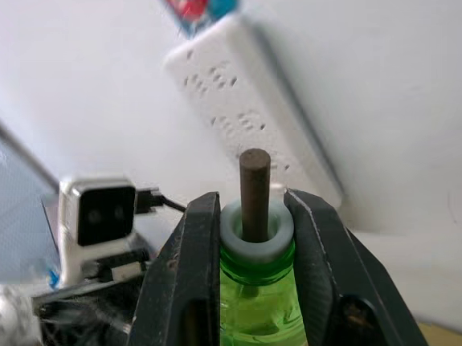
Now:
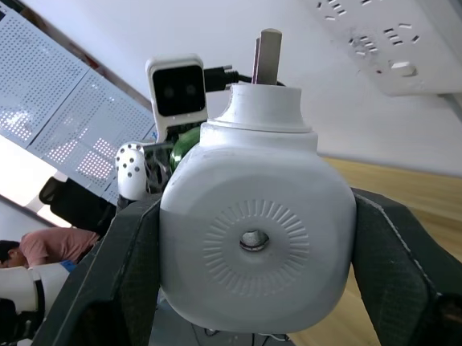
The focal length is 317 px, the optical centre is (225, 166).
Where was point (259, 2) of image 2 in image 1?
[161, 101]
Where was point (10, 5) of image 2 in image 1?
out of view
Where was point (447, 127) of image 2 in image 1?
hidden
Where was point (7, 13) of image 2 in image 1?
out of view
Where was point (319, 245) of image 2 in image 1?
out of view
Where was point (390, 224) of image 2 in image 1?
on the gripper
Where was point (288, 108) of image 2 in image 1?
moved
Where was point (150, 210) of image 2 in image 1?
on the gripper
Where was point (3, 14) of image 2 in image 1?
out of view
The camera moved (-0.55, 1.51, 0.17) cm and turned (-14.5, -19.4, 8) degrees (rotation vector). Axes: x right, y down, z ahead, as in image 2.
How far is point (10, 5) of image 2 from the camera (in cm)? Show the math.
Same point in image 1: out of view, so can't triangulate
Depth by eye ~ 107.5 cm
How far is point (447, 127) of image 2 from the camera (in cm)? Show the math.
Same point in image 1: hidden, so can't triangulate
Depth by eye ~ 31.3 cm
